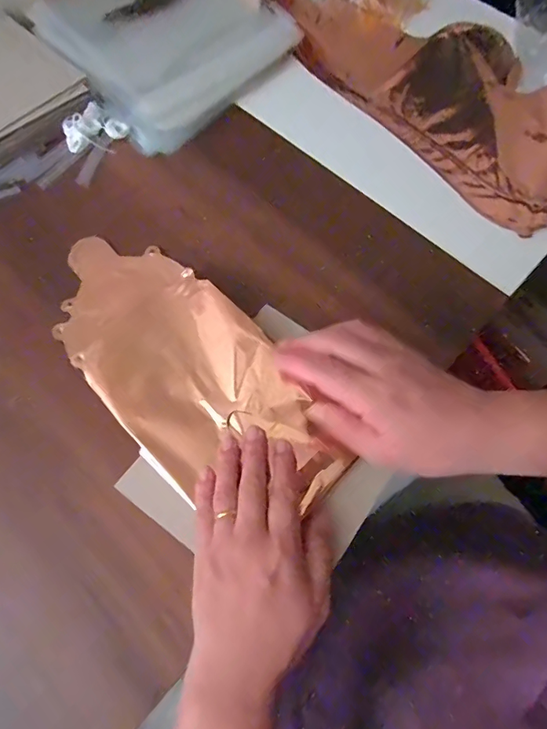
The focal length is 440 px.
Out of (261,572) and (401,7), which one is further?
(401,7)

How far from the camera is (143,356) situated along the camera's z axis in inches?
14.04

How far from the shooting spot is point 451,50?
19.63 inches

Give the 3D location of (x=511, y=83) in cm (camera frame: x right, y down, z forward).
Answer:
(26.4, -31.3, 48.6)

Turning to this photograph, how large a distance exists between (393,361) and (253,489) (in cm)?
12.8

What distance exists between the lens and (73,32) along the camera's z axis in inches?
17.96

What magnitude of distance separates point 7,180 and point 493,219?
47.8cm

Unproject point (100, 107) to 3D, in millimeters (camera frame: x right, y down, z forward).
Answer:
(-177, -262, 447)

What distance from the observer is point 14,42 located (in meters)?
0.456

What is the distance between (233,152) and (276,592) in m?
0.404

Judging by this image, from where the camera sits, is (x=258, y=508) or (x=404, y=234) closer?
(x=258, y=508)

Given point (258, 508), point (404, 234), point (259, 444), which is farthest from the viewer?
point (404, 234)

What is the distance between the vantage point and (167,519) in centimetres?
31.7

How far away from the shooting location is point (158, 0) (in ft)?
1.541

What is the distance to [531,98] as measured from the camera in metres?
0.483

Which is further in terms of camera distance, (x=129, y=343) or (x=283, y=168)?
(x=283, y=168)

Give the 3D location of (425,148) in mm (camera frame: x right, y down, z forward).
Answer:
(157, -224, 455)

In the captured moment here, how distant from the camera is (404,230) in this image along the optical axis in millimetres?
416

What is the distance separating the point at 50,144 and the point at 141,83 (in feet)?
0.367

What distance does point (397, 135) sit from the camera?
0.457 m

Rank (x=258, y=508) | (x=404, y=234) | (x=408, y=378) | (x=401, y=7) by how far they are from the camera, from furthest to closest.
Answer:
(x=401, y=7) → (x=404, y=234) → (x=258, y=508) → (x=408, y=378)

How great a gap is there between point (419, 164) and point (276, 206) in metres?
0.157

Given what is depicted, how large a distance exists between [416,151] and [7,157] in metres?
0.414
